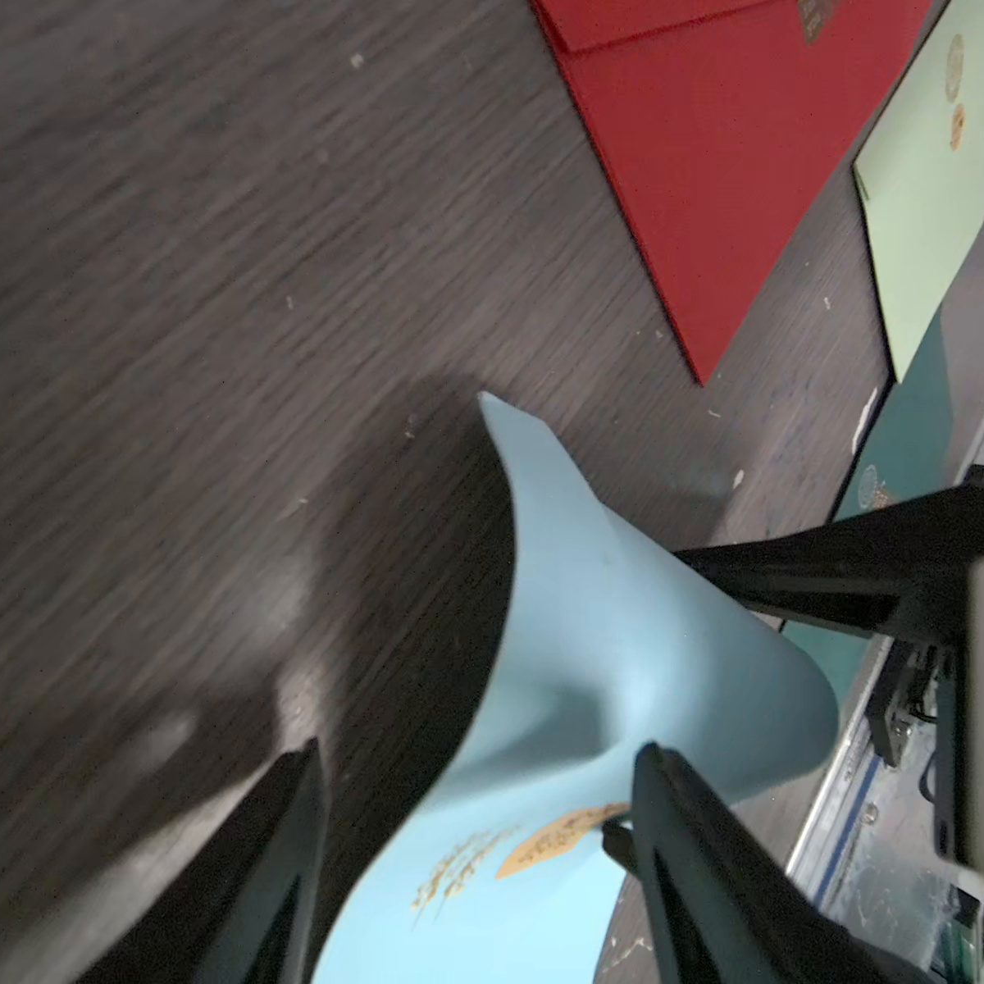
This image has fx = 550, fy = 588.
For a student exercise: find the displacement, in the gripper frame, from the fingertips to the light blue envelope at (637, 658). I need it in cm. Use a full sentence.
Answer: In the end effector's own frame, reaching the light blue envelope at (637, 658) takes a move of 3.0 centimetres right, 1.9 centimetres up and 0.9 centimetres forward.
How far is the dark green paper envelope at (899, 469) laterally from where the fingertips are in cm? Use a full sentence.
Answer: The lateral move that lines the hand up with the dark green paper envelope at (899, 469) is 22.8 centimetres right.
Along the gripper's forward direction, how far do the fingertips have left to the dark green paper envelope at (899, 469) in cm? Use a full sentence.
Answer: Depth-wise, along the approach, the dark green paper envelope at (899, 469) lies in front of the fingers by 19.7 centimetres.
